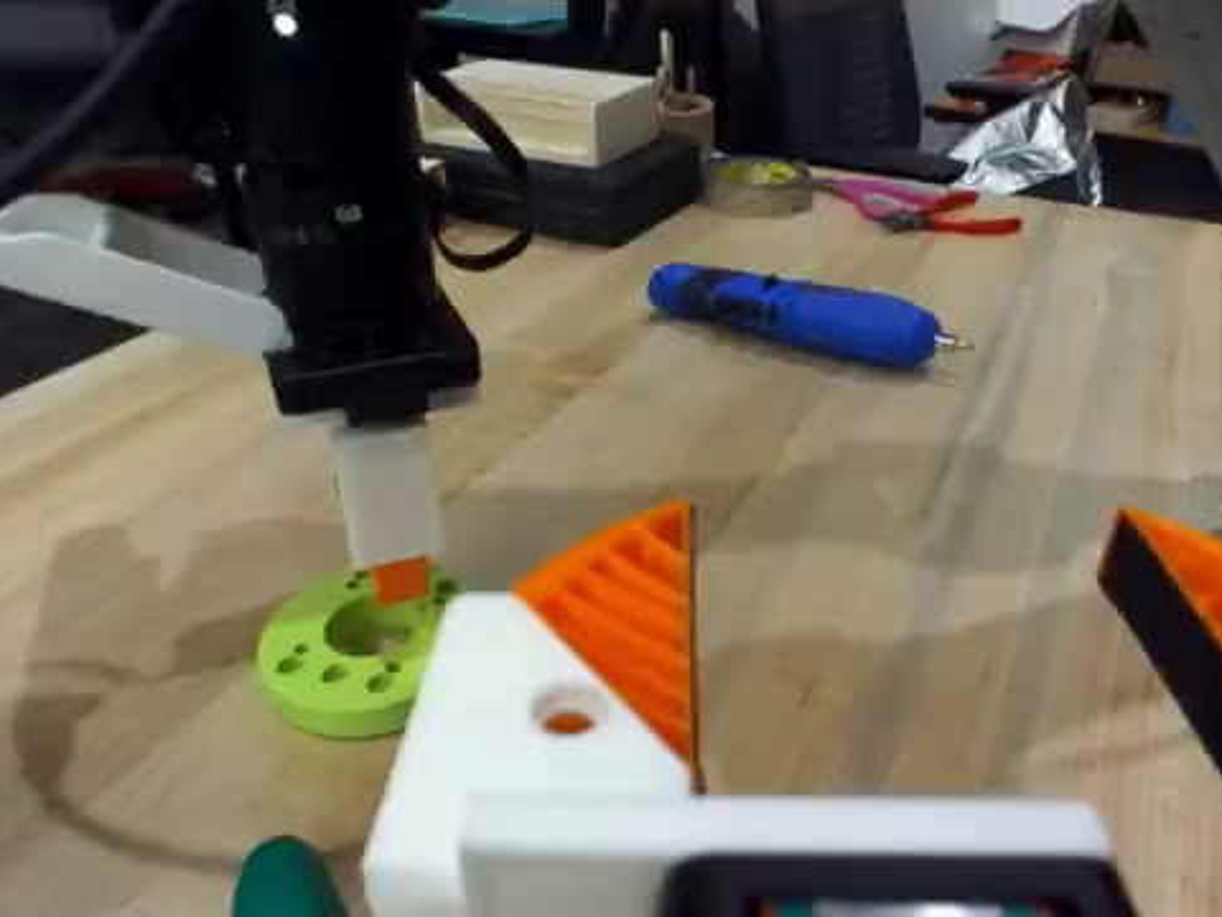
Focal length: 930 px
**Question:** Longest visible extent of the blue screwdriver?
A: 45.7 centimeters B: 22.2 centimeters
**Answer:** B

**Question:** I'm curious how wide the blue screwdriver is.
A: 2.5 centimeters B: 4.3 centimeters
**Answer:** B

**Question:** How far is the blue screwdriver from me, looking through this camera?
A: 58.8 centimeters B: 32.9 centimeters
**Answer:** A

